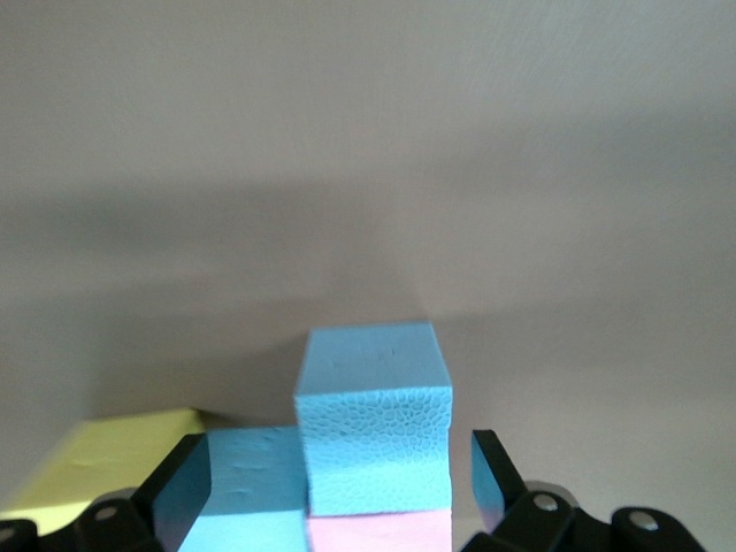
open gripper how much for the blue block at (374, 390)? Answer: It's about 0.058 metres across.
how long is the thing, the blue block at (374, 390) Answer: It's about 0.083 metres long.
